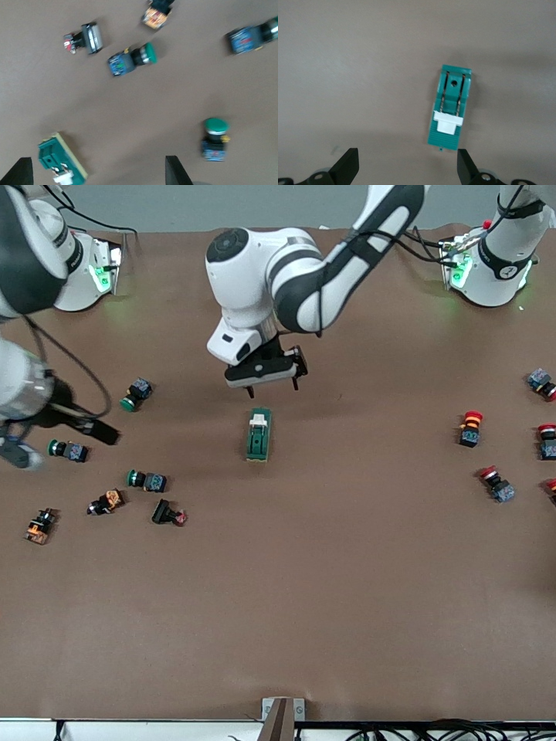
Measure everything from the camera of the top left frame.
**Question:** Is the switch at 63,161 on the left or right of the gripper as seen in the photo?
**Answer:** left

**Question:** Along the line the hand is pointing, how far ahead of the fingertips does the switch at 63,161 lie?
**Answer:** approximately 26.8 cm

